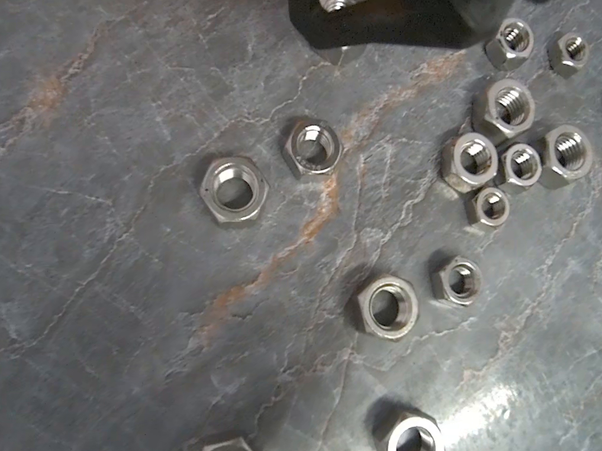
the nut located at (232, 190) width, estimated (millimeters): 25
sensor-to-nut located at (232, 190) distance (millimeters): 162
